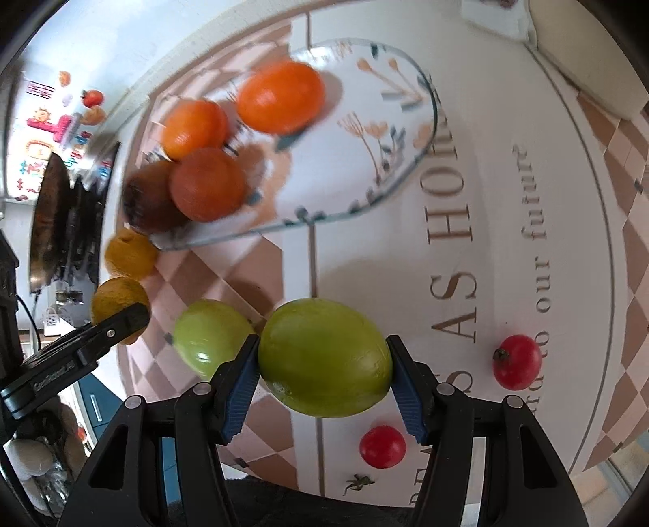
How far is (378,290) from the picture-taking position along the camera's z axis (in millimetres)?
150

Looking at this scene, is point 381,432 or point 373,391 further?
point 381,432

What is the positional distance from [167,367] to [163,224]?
16.1cm

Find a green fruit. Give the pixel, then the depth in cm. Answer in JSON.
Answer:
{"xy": [325, 357], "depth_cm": 9.0}

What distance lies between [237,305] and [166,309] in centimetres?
10.5

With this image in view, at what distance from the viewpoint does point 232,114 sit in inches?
7.46

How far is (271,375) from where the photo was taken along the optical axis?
98 millimetres

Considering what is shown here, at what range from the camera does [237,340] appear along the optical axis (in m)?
0.148

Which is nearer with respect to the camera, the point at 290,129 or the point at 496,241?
the point at 496,241

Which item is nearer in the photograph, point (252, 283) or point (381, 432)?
point (381, 432)

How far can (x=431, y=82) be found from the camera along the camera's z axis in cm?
13.7

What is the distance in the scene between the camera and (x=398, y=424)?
14.0 cm

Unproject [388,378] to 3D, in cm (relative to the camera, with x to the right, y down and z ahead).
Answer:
(2.7, 4.2, 9.4)

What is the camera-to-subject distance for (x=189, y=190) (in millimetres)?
137

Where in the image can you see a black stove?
(61, 227)

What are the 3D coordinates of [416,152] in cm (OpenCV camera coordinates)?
(5.0, -6.6, 11.6)

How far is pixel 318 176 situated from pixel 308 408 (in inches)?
5.37

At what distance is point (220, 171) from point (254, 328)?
115 mm

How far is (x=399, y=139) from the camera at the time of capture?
0.132 meters
